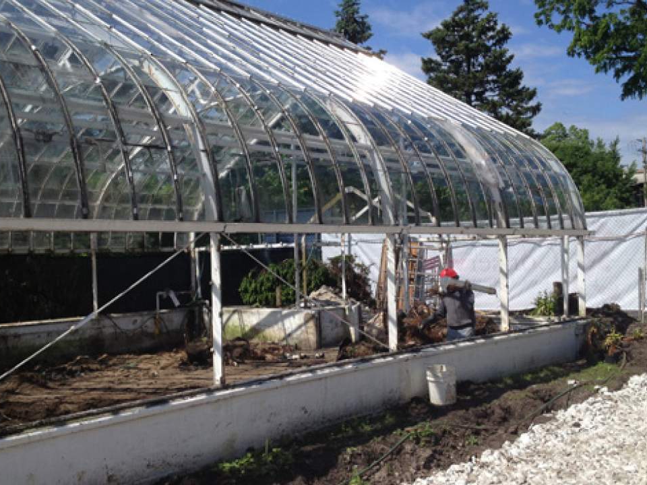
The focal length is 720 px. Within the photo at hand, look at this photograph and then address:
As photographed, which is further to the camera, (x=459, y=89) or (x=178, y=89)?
(x=459, y=89)

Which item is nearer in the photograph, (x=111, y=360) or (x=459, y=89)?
(x=111, y=360)

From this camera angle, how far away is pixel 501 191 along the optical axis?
1257 centimetres

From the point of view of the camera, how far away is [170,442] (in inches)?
273

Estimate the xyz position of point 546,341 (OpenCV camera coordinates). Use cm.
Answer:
(399, 177, 1292)

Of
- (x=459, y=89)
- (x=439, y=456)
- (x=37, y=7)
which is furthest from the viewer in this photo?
(x=459, y=89)

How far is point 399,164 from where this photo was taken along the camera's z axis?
1067 centimetres

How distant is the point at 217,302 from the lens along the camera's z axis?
762cm

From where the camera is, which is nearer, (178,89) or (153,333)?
(178,89)

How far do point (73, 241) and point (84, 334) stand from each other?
6.84 ft

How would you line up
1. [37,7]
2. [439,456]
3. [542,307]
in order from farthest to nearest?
[542,307] > [37,7] > [439,456]

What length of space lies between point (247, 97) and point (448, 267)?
722 centimetres

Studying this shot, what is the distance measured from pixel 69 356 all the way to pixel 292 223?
664 centimetres

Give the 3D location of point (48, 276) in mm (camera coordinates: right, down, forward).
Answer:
(-5568, 690, 14545)

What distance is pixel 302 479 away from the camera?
6654mm

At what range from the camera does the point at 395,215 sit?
33.2 feet

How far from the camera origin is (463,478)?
6.73 meters

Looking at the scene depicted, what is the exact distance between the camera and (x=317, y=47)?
53.3 feet

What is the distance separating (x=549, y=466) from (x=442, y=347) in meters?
3.55

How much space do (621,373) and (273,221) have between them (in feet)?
22.2

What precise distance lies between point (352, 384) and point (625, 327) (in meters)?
8.17

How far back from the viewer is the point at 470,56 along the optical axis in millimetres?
39295

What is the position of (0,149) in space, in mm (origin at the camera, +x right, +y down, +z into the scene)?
(-2824, -816, 6264)
